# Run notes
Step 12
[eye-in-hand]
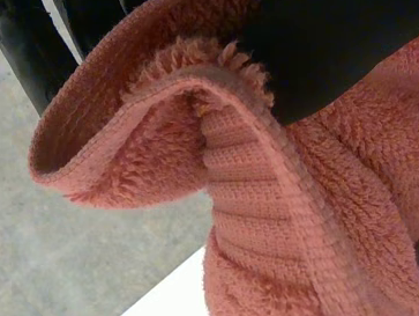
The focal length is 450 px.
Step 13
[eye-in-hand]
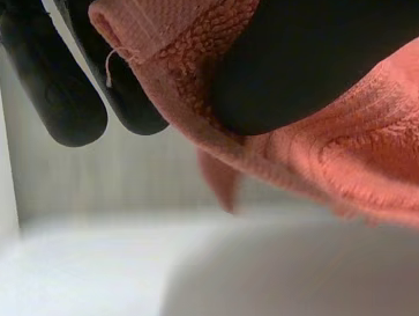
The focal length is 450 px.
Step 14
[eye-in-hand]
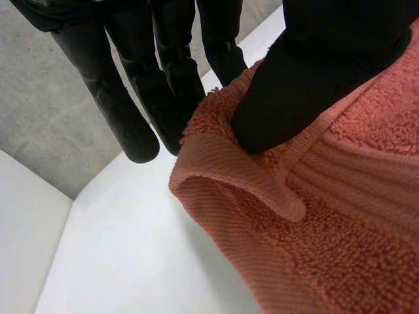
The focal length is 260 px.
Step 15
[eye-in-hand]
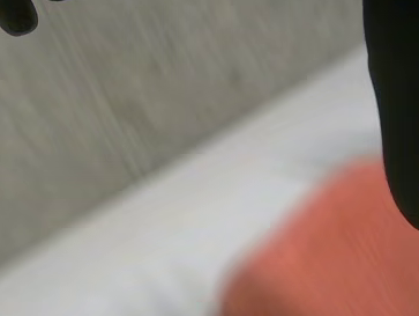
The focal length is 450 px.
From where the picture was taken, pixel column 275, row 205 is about 0.48 m away.
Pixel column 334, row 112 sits 0.64 m from the camera.
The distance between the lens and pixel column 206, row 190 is 0.57 m.
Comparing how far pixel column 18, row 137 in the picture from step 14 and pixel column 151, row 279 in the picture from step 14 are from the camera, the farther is pixel column 18, row 137 in the picture from step 14.
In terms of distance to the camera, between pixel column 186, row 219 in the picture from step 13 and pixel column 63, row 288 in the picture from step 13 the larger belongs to pixel column 186, row 219 in the picture from step 13.
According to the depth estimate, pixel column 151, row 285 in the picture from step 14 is 0.24 m from the camera.
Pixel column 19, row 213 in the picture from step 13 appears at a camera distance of 0.63 m.
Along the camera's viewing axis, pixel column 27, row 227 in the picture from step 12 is 0.60 m out.
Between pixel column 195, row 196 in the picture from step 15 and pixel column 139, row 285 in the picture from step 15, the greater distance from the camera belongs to pixel column 195, row 196 in the picture from step 15.
